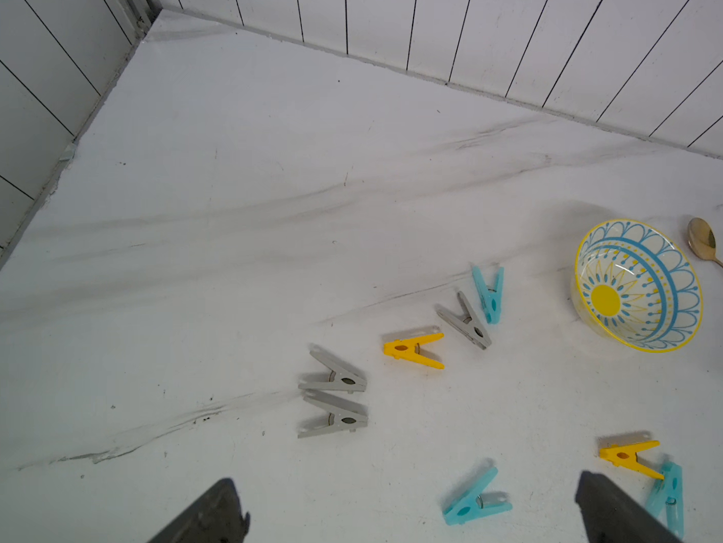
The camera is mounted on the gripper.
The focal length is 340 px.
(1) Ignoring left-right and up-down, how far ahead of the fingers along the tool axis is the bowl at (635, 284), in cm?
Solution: 25.7
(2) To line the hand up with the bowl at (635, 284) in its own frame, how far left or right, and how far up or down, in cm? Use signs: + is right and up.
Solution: [24.1, -6.2]
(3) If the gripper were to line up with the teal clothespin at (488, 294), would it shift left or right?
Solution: right
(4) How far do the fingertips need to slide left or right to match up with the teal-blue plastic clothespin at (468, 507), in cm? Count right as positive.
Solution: 5.4
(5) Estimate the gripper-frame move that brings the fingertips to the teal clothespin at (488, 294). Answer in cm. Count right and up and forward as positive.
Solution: [8.7, -6.4, 23.7]
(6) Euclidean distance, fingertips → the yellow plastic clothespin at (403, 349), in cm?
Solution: 21.5
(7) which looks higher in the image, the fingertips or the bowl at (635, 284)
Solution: the bowl at (635, 284)
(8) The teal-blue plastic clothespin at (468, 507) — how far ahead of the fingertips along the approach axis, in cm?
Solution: 11.0
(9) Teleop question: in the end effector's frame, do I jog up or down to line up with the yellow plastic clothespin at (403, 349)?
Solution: down
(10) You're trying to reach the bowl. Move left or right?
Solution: right
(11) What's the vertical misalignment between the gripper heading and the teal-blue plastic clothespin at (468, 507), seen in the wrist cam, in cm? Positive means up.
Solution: -17.6
